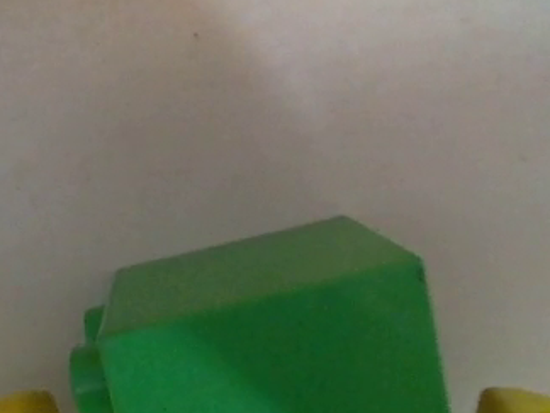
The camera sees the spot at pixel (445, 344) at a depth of 115 millimetres.
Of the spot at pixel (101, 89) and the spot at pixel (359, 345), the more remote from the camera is the spot at pixel (101, 89).
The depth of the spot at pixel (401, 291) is 79 millimetres.
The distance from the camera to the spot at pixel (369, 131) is 108 millimetres.
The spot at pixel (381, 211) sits 110 millimetres from the camera.
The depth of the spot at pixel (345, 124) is 107 millimetres.
